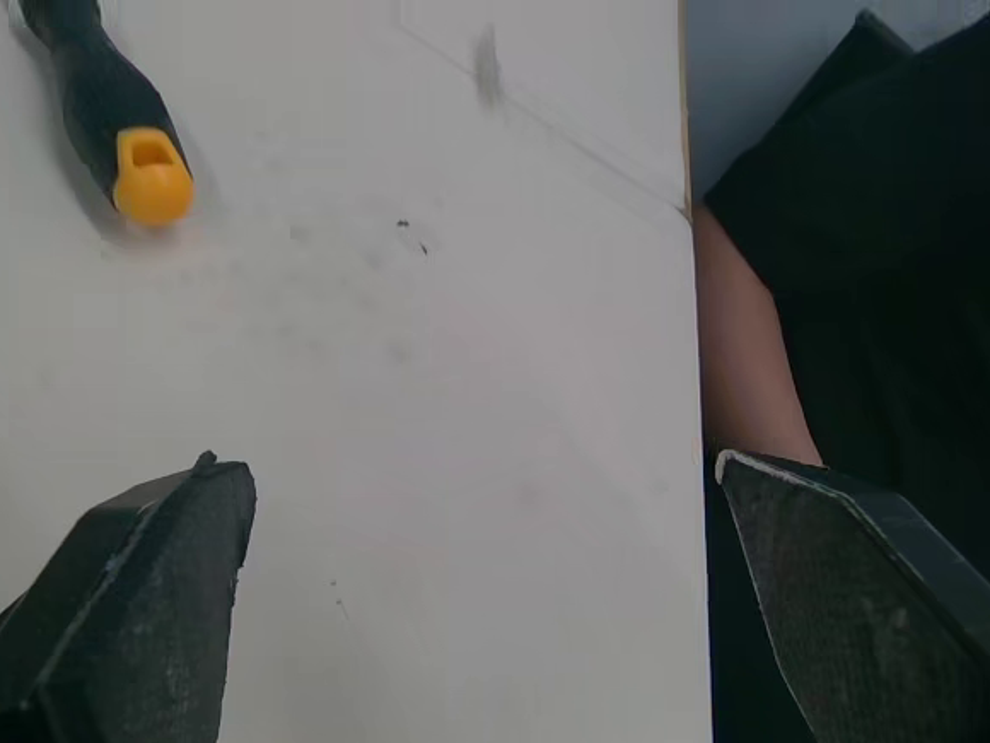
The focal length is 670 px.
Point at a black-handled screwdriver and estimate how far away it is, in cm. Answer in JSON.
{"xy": [116, 120], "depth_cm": 17.0}
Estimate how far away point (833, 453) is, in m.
0.473
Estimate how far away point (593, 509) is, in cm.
21.5
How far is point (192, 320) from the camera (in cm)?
17.8
